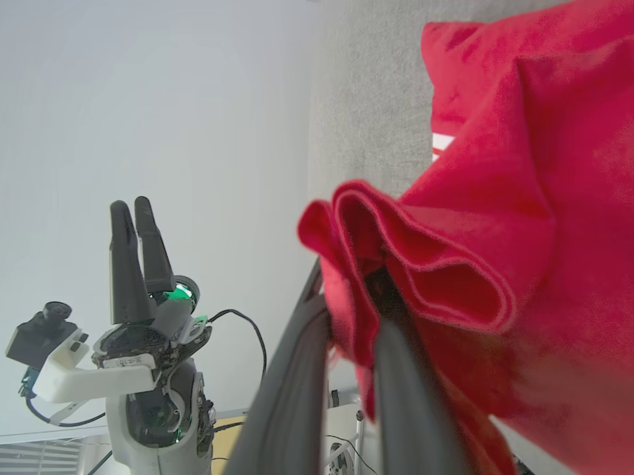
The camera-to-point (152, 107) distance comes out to 24.7in.
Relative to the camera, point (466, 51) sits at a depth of 6.1in.
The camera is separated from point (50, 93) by 23.2in.
